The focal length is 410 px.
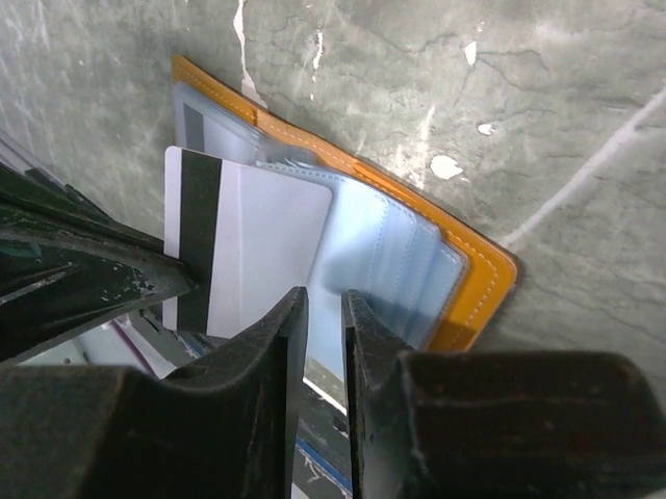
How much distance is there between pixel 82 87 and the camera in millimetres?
249

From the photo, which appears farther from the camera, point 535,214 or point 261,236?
point 261,236

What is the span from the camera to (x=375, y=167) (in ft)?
0.416

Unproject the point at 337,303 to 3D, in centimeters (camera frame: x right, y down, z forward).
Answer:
(-0.1, 2.1, 15.4)

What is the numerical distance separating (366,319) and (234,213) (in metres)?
0.062

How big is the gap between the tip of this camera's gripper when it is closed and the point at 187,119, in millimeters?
89

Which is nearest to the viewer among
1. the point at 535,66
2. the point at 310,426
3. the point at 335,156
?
the point at 535,66

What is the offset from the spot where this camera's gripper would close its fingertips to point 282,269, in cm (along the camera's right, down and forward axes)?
(-1.9, -0.8, 0.3)

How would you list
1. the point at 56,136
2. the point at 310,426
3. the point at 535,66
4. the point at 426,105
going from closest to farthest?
the point at 535,66 < the point at 426,105 < the point at 310,426 < the point at 56,136

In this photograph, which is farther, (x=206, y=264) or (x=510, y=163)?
(x=206, y=264)

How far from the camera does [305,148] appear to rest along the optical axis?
138 mm

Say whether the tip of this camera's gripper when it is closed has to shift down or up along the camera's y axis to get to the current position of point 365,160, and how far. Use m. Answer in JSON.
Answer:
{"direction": "up", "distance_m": 0.044}

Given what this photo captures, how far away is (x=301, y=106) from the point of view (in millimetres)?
136

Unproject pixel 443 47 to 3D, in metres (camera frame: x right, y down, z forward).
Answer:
(0.025, -0.048, 0.098)

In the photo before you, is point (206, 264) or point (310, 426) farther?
point (310, 426)

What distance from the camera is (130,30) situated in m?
0.186

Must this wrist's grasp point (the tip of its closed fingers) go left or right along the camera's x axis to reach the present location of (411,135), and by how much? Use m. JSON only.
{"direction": "right", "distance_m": 0.023}

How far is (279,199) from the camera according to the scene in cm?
13.6

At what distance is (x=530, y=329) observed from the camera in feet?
0.375

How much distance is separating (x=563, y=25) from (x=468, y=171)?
0.037 metres

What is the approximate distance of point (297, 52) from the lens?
0.420ft

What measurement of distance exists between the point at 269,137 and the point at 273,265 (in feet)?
0.151

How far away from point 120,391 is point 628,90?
96mm

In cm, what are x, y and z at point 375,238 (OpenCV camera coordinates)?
(1.1, -0.3, 13.1)

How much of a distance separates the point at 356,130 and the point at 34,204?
0.111 m

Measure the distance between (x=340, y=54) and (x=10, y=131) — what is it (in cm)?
45.2

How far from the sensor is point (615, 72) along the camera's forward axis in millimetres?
79
